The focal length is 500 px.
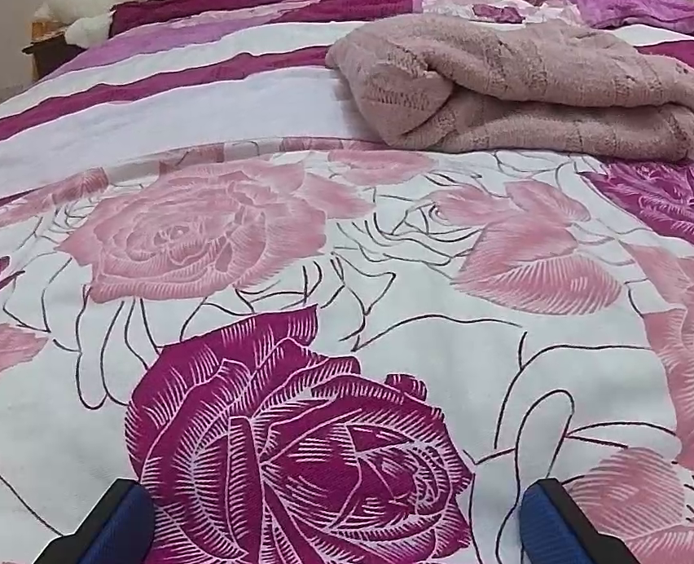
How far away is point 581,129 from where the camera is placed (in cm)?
24.4

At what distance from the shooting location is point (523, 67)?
0.768ft

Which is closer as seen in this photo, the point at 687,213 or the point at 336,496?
the point at 336,496

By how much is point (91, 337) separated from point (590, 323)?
14.7 centimetres

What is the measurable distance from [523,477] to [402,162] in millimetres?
165

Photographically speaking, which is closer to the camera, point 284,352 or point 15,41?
point 284,352

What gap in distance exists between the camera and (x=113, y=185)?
235mm

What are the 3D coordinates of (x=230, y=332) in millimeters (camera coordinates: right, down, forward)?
(-32, 14, 136)

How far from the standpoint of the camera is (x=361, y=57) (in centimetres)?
25.3

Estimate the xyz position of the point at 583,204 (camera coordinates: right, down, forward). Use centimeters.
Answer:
(10.1, -3.6, 19.8)

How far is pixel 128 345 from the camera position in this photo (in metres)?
0.13

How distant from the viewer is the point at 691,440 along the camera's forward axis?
10.2 centimetres

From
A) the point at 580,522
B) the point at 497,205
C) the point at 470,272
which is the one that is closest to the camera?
the point at 580,522

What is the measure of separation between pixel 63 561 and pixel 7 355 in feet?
0.29

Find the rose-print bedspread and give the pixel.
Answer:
(305, 306)

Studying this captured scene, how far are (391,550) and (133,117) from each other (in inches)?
13.75

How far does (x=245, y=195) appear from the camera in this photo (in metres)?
0.21

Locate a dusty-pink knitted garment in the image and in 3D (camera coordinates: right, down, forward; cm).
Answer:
(533, 86), at (9.7, -10.4, 23.7)

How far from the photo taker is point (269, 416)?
4.51 inches
